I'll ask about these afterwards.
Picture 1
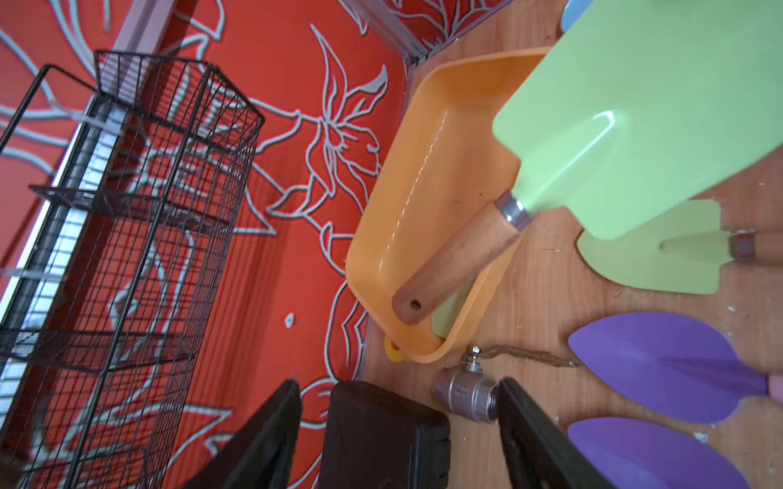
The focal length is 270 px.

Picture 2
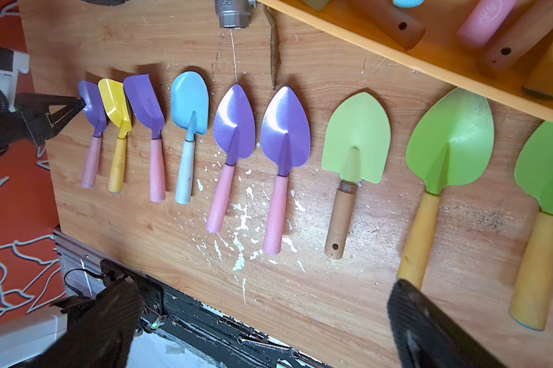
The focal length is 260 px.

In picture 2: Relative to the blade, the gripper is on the right.
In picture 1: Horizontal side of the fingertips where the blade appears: right
